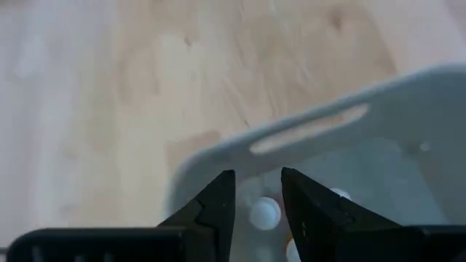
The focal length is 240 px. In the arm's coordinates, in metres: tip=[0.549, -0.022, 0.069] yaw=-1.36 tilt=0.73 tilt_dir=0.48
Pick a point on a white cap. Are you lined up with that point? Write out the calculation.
White cap: pixel (263, 213)
Spot straight below the gripper: (270, 189)
Offset right in the image ≈ -0.006 m
Offset up in the image ≈ -0.016 m
Image right, in the arm's axes = (cos(yaw), sin(yaw)) = (cos(-1.36), sin(-1.36)) = (0.209, -0.978)
Image up, in the arm's axes = (-sin(yaw), cos(yaw)) = (0.978, 0.209)
Move = offset right × image right + offset up × image up = -0.006 × (0.209, -0.978) + (-0.016) × (0.978, 0.209) = (-0.017, 0.003) m
Goal = tip + move = (0.549, -0.022) + (-0.017, 0.003) = (0.532, -0.019) m
Distance to move = √((-0.017)² + 0.003²) = 0.017 m
Lined up (within 0.02 m)? 0.017 < 0.02, so yes
